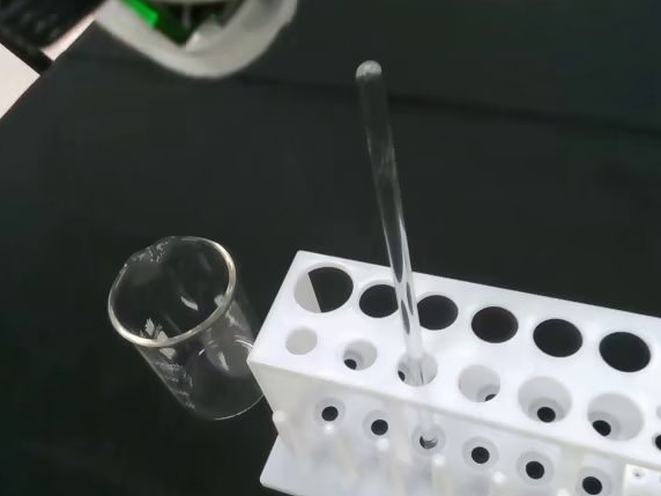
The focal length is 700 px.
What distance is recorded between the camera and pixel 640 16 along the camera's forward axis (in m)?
0.596

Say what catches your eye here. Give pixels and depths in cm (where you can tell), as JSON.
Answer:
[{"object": "thin glass rod", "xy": [387, 220]}, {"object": "white test tube rack", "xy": [507, 412], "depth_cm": 30.2}, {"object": "empty clear beaker", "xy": [183, 328]}]

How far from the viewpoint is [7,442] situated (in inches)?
17.25

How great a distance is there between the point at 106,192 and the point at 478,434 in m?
0.349

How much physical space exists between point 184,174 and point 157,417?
212 mm

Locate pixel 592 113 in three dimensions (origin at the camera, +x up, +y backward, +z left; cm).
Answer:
(10.1, -53.5, -19.7)

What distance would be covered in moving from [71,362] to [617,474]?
336 mm

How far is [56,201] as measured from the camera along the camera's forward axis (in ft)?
1.870

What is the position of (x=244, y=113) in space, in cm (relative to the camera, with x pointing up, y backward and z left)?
(11.4, -60.2, 7.3)

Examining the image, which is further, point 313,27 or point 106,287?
point 313,27

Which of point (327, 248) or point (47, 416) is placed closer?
point (47, 416)

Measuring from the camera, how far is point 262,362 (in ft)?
1.114

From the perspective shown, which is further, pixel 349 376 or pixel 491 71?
pixel 491 71

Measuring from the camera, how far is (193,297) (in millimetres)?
406

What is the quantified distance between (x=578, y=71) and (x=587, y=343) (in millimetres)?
322

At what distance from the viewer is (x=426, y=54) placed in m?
0.611

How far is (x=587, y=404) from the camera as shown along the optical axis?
30.0 centimetres

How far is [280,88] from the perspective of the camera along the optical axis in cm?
61.5
